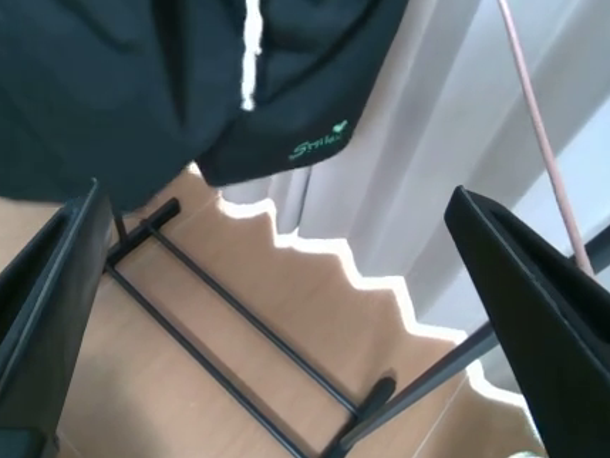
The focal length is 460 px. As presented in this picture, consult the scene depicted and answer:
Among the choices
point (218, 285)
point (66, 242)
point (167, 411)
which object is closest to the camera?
point (66, 242)

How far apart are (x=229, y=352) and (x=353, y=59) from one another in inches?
33.99

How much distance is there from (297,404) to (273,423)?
0.07 m

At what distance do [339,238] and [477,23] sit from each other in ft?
2.34

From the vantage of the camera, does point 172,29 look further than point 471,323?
No

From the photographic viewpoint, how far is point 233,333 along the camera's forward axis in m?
1.19

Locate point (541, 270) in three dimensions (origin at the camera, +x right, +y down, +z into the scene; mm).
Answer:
(61, 11, 128)

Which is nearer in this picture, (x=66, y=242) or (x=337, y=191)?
(x=66, y=242)

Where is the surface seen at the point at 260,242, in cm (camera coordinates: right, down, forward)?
(-13.2, 4.1, 136.3)

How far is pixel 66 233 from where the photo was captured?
119 millimetres

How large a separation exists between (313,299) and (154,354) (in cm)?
44.9

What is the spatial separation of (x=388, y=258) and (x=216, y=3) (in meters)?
0.85

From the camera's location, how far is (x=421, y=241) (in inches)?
44.36

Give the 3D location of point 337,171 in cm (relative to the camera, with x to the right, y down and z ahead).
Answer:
(7.2, -13.1, 107.3)

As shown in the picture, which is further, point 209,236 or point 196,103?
point 209,236

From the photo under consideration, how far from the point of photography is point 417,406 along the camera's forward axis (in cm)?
116.9

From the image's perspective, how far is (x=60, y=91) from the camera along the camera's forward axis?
0.46 m

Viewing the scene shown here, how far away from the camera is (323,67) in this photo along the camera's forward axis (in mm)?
503

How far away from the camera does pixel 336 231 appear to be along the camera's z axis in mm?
1278

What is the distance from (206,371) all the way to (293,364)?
0.22 meters

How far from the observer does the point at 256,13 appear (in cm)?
43.5

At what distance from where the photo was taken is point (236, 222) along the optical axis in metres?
1.39

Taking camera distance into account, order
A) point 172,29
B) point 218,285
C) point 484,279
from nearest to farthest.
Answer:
point 484,279 → point 172,29 → point 218,285
